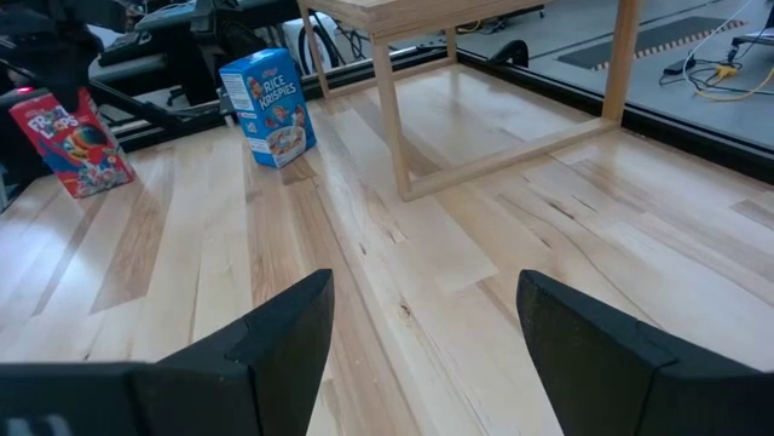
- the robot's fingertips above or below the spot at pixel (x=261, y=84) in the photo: Below.
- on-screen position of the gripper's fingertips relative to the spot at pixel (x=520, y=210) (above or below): Below.
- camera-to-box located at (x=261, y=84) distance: 44 centimeters.
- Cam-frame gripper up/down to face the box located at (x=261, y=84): Up.
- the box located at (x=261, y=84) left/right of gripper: Left.
